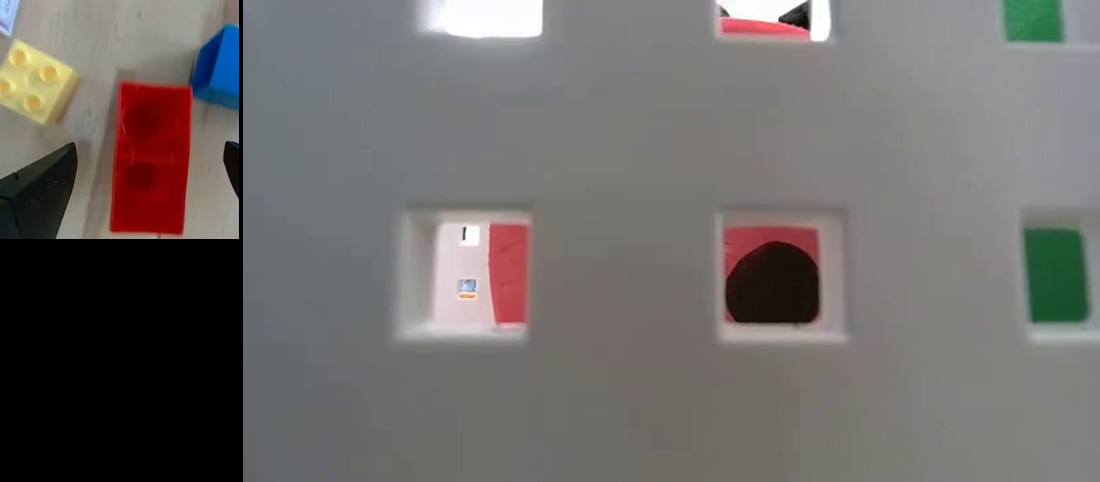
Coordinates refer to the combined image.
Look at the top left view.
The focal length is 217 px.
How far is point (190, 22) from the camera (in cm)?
13.2
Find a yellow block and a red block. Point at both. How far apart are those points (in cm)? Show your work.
Yellow block: at (33, 81), depth ≈ 10.5 cm
Red block: at (151, 156), depth ≈ 9.2 cm
Difference across the image ≈ 6.6 cm
Depth difference = 10.5 - 9.2 = 1.3 cm
Straight-line distance = √(difference across the image² + depth difference²) = √(6.6² + 1.3²) = 6.7 cm
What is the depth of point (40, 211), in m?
0.071
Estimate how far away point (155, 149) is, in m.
0.093
